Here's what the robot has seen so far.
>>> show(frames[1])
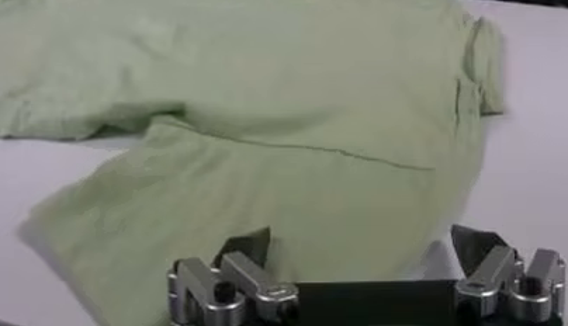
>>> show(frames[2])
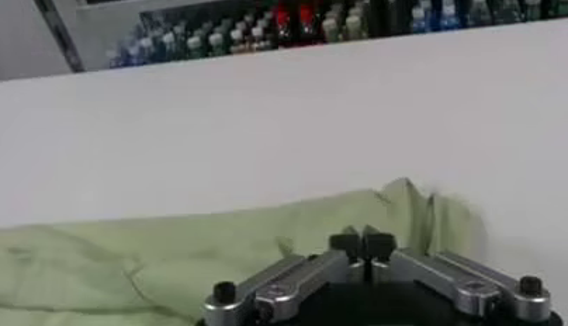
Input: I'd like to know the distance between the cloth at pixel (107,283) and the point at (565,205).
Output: 316 mm
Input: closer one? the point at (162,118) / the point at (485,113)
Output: the point at (485,113)
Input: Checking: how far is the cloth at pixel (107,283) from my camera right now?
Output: 347 mm
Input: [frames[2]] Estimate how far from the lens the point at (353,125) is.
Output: 423 mm
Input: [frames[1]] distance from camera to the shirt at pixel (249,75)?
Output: 405 mm
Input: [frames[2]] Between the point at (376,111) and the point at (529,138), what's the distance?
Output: 141 mm
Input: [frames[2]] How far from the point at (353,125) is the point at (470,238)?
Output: 170 mm
